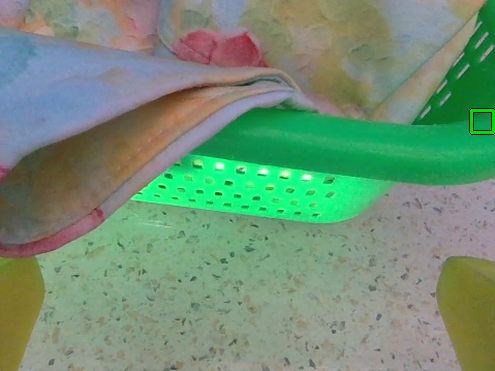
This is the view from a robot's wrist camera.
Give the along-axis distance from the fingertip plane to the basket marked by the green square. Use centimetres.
2.9 cm
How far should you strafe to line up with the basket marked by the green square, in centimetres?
6.4 cm right
